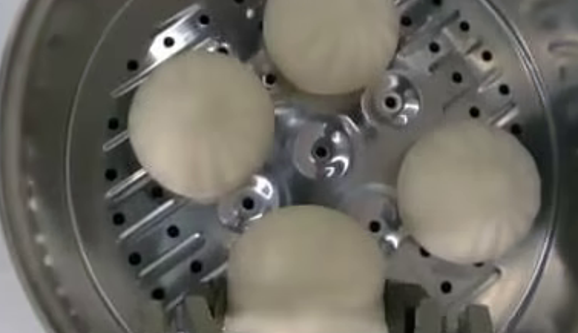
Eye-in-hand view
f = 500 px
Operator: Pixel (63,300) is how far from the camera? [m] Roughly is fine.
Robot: 0.21 m
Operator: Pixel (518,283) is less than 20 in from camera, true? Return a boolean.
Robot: True
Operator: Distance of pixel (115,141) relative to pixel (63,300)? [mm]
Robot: 101 mm
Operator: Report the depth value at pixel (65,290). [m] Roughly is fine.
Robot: 0.21 m
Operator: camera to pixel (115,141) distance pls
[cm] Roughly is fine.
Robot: 28 cm
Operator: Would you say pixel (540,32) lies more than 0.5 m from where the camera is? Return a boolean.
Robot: False
